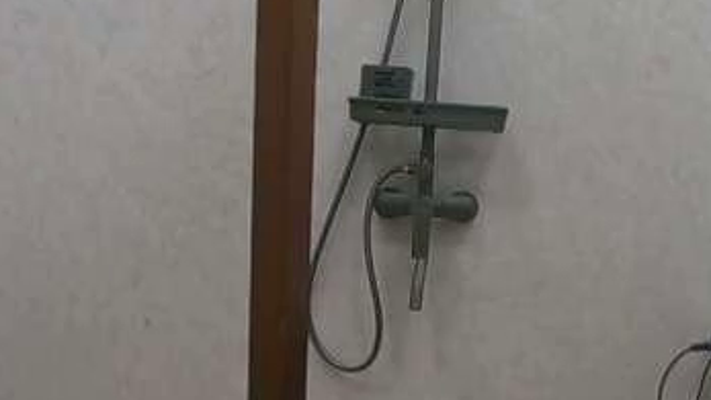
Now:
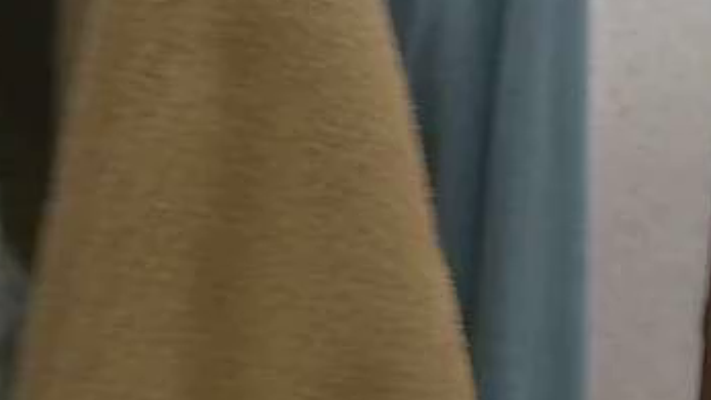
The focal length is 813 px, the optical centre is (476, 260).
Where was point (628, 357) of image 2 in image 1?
[232, 344]
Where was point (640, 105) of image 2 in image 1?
[230, 71]
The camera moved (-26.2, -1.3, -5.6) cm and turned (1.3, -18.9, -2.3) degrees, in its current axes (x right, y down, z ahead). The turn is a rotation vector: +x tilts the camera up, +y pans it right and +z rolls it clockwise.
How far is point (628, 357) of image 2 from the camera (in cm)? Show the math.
Match in image 1: (232, 344)
Lens distortion: small
Without the rotation = (232, 344) rotated by (-1.3, 18.9, 2.3) degrees = (503, 355)
Shift in x = 503 − 628 = -125 px
Pixels from centre = 503 − 476 = 27 px
Depth = (focal length × move right − pixels from centre × move ahead) / shift = (813 × (-26.2) − 27 × (-5.6)) / (-125) = (-21300.6 − (-151.2)) / (-125) = -21149.4 / (-125) = 169.2 cm
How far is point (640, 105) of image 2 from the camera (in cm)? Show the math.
Match in image 1: (230, 71)
Lens distortion: small
Without the rotation = (230, 71) rotated by (-1.3, 18.9, 2.3) degrees = (513, 94)
Shift in x = 513 − 640 = -127 px
Pixels from centre = 513 − 476 = 37 px
Depth = (focal length × move right − pixels from centre × move ahead) / shift = (813 × (-26.2) − 37 × (-5.6)) / (-127) = (-21300.6 − (-207.2)) / (-127) = -21093.4 / (-127) = 166.1 cm
